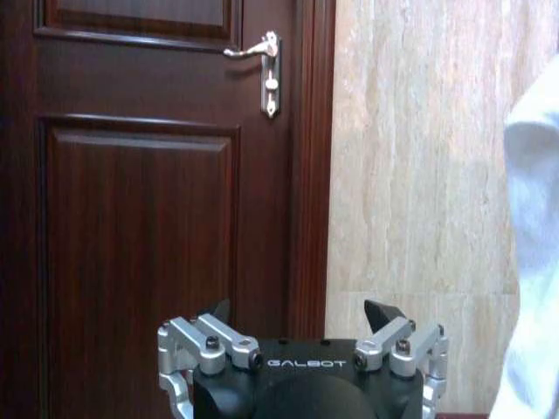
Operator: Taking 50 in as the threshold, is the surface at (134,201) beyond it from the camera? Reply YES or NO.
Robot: NO
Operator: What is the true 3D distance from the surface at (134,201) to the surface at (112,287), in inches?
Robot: 6.3
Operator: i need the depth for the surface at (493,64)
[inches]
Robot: 24.0
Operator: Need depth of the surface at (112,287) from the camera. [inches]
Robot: 25.8
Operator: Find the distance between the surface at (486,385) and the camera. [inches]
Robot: 24.9
